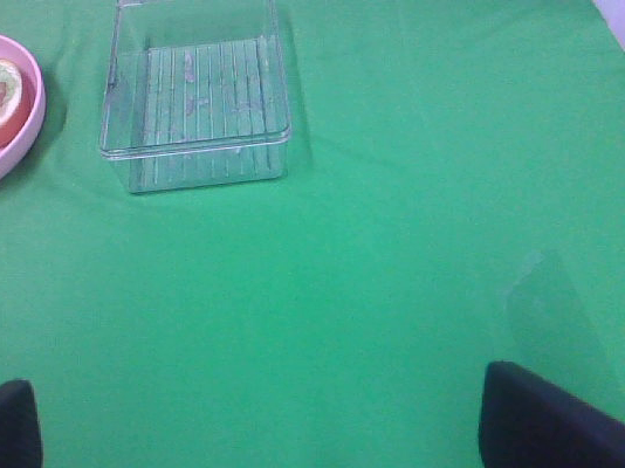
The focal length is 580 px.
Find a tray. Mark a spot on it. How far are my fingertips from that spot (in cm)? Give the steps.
Where the fingertips would meet: pixel (251, 411), depth ≈ 12.0 cm
Tray: pixel (198, 110), depth ≈ 47.8 cm
Ahead = object depth - fingertip depth = 47.8 - 12.0 = 35.8 cm
Right of the fingertips ≈ -4.3 cm
Down from the fingertips ≈ -15.3 cm
Total distance = √(ahead² + right² + down²) = √(35.8² + (-4.3)² + (-15.3)²) = 39.2 cm
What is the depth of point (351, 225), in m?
0.400
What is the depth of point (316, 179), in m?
0.425
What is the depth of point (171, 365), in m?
0.353
